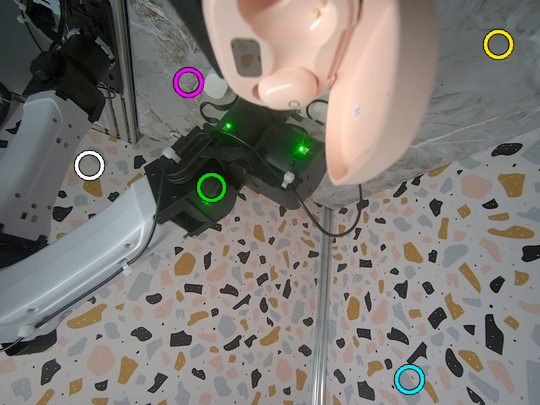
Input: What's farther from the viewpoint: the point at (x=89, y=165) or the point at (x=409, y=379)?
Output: point at (x=89, y=165)
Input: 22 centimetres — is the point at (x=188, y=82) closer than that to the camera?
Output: No
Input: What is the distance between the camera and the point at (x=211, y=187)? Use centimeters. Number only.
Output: 22.7
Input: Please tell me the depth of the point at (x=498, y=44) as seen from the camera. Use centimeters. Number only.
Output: 28.9
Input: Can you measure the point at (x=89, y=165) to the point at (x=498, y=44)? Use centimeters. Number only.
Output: 91.4
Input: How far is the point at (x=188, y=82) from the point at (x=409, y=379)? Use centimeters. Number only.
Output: 77.5
